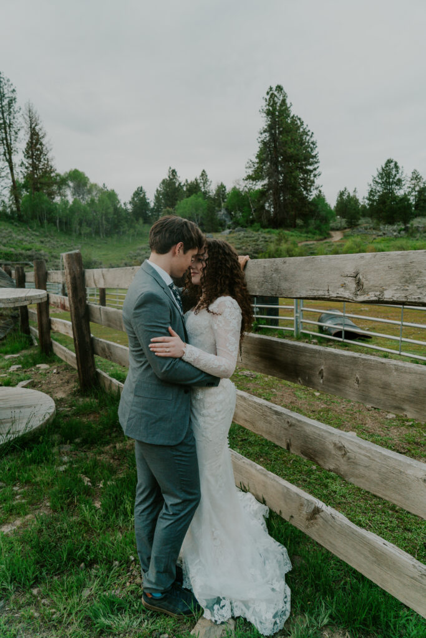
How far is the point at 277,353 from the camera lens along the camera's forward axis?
241 centimetres

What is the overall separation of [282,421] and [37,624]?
64.3 inches

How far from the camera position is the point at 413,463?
1629mm

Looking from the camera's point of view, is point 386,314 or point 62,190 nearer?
point 386,314

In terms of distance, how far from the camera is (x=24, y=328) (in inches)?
345

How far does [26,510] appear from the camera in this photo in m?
2.68

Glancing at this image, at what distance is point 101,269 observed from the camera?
4.42 m

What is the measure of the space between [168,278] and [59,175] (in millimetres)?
67440

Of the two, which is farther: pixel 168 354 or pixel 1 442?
pixel 1 442

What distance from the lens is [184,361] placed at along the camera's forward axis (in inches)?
70.7

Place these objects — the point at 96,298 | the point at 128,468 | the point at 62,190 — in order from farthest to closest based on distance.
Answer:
the point at 62,190, the point at 96,298, the point at 128,468

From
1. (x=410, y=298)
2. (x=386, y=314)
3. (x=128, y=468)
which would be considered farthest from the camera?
(x=386, y=314)

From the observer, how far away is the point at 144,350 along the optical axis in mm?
1769

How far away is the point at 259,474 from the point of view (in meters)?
2.46

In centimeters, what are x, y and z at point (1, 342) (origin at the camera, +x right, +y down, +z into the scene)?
(-471, 52, 832)

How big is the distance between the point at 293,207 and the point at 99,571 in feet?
177

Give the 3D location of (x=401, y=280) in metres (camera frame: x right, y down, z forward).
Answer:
(0.81, -0.16, 1.60)

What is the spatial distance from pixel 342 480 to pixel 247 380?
3090mm

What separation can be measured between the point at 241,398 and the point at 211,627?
4.27ft

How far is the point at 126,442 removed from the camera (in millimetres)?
3656

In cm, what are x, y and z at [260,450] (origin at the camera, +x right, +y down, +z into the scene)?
(49, 137, 388)

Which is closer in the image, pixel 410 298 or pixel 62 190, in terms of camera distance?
pixel 410 298

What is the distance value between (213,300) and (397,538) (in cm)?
218
